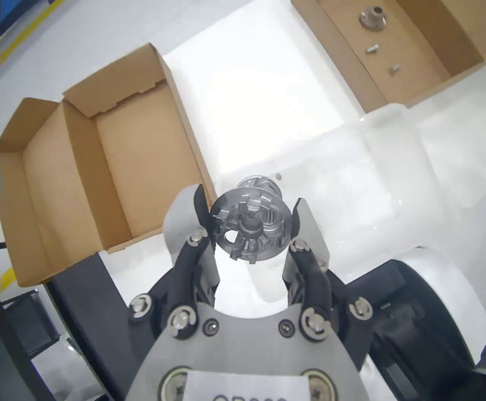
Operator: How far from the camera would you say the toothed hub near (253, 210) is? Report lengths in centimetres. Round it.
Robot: ~12 cm
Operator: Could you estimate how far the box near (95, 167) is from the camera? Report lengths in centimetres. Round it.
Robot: ~36 cm
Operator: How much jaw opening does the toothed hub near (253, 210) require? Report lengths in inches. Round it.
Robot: ~2 in
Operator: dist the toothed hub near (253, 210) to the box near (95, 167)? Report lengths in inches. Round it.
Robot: ~16 in
